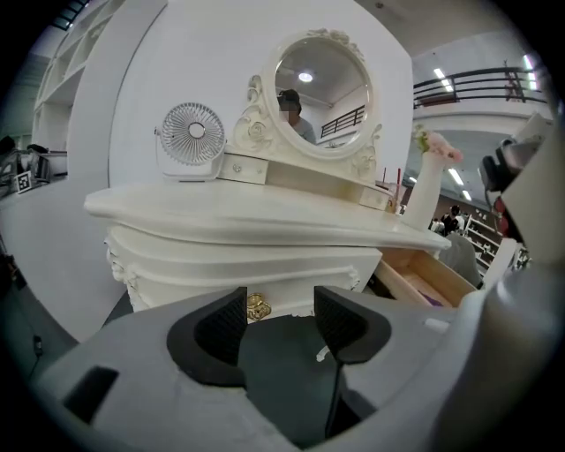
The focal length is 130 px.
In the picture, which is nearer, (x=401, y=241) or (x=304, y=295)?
(x=304, y=295)

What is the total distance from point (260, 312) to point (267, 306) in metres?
0.011

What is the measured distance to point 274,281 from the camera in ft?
0.493

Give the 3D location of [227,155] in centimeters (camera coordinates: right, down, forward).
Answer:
(-16.0, -19.6, 34.5)

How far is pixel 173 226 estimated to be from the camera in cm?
11.3

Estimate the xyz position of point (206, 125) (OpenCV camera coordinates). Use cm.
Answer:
(-17.4, -22.3, 23.9)

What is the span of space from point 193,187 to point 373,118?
79.4 cm

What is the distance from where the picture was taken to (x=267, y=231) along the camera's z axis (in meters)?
0.141

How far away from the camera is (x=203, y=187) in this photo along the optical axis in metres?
0.242

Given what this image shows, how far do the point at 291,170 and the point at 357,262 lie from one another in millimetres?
364

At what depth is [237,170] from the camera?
0.371 metres

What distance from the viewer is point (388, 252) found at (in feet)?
0.767

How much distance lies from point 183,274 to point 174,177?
23.2 cm

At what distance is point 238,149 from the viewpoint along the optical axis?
0.444 m

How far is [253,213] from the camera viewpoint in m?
0.155

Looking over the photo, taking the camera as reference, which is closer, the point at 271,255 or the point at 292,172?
the point at 271,255

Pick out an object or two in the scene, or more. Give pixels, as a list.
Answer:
- closed drawer [177,288]
